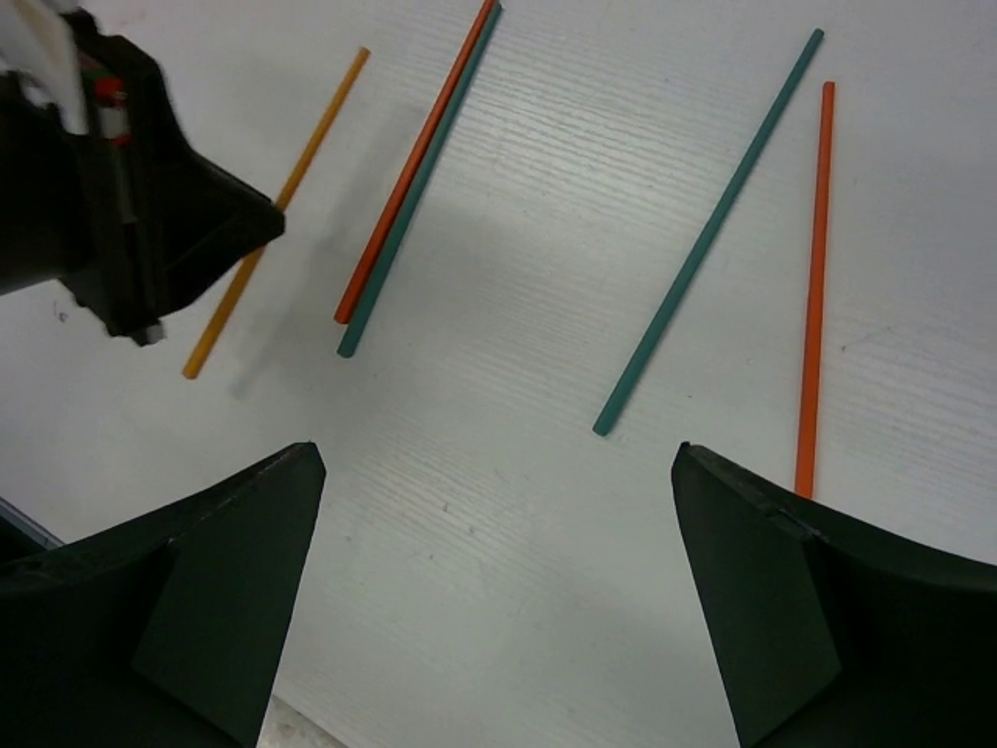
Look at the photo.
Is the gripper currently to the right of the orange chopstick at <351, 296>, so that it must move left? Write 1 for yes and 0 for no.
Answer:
1
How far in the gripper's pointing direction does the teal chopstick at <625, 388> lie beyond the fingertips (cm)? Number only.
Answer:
9.0
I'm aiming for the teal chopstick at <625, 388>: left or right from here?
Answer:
right
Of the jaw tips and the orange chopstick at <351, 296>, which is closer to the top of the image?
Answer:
the orange chopstick at <351, 296>
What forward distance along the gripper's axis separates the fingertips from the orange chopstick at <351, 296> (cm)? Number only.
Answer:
15.4
